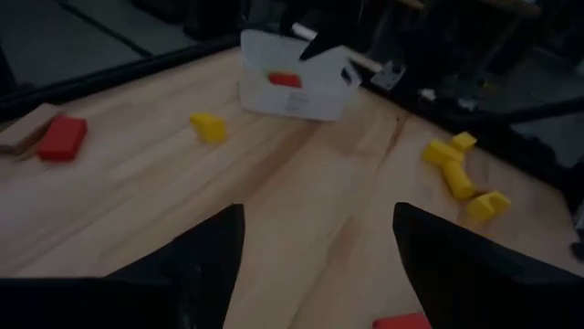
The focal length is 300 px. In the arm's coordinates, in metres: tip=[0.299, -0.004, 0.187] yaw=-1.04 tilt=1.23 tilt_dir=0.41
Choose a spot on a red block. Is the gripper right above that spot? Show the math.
Red block: pixel (59, 144)
Where the gripper would land: below the picture
Offset right in the picture ≈ -0.220 m
Offset up in the picture ≈ 0.186 m
Picture right, in the arm's axes = (cos(yaw), sin(yaw)) = (cos(-1.04), sin(-1.04)) = (0.506, -0.862)
Picture up, in the arm's axes = (-sin(yaw), cos(yaw)) = (0.862, 0.506)
Move = offset right * picture right + offset up * picture up = -0.220 * (0.506, -0.862) + 0.186 * (0.862, 0.506) = (0.049, 0.284) m
Target = tip + move = (0.299, -0.004) + (0.049, 0.284) = (0.348, 0.280) m
Distance to move = sqrt(0.049^2 + 0.284^2) = 0.288 m
Lined up (within 0.02 m)? 0.288 >= 0.02, so no
